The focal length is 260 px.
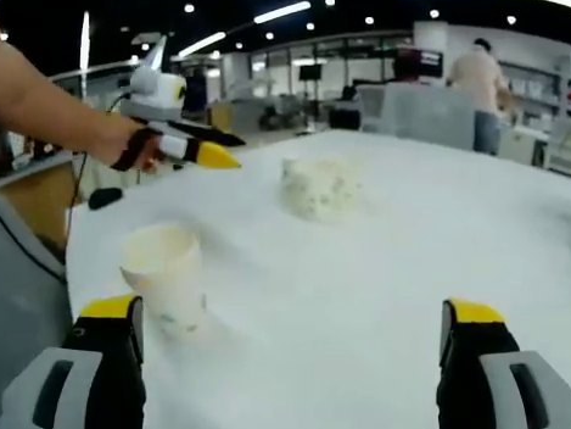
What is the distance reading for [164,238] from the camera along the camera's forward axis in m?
0.216

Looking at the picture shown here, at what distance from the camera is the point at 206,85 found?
17.736ft

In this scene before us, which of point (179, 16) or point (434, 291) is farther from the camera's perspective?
point (179, 16)

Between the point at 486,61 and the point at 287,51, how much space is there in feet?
16.017

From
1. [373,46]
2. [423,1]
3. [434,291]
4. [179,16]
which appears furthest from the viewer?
[373,46]

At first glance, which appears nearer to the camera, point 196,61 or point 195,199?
point 195,199

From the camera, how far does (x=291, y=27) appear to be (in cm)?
488.0

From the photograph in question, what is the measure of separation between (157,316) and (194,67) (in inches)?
256.03

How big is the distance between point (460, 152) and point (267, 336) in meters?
0.982

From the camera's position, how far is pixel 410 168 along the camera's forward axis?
0.644m

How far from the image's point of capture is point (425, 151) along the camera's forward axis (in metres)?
0.819

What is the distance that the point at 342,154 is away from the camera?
0.802 metres

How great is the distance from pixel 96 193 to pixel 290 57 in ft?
19.653

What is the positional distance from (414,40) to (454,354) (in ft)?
18.752

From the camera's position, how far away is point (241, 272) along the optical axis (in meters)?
0.313

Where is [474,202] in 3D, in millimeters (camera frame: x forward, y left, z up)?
(437, -396, 14)

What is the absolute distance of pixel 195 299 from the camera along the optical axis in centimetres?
19.6

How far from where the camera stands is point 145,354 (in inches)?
7.64

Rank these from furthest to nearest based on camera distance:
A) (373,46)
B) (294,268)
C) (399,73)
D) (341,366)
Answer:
(373,46), (399,73), (294,268), (341,366)

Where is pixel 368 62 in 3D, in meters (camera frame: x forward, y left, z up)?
(4.999, -1.932, 3.466)

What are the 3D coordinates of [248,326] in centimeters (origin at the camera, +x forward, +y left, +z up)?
(23.6, 3.6, -11.0)

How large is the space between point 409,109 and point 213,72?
564.7cm
